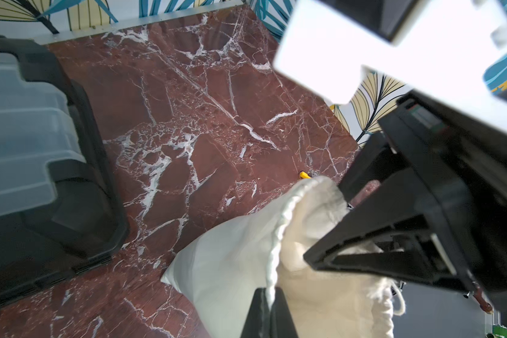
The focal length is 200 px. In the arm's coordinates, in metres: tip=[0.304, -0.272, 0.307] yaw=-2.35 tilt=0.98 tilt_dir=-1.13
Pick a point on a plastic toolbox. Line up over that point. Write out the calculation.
Plastic toolbox: at (52, 224)
Going straight down, the gripper lands at: (186, 282)
Gap right in the image ≈ -0.123 m
Gap up in the image ≈ 0.041 m
Image right, in the arm's axes = (cos(yaw), sin(yaw)) = (cos(-2.35), sin(-2.35)) = (-0.703, -0.711)
Image up, in the arm's axes = (-sin(yaw), cos(yaw)) = (0.711, -0.703)
Move = gap right * image right + gap up * image up = -0.123 * (-0.703, -0.711) + 0.041 * (0.711, -0.703) = (0.116, 0.059) m
Target = tip + move = (0.304, -0.272) + (0.116, 0.059) = (0.420, -0.213) m
Length of the move = sqrt(0.116^2 + 0.059^2) = 0.130 m
Already lined up (within 0.02 m)? 0.130 >= 0.02, so no
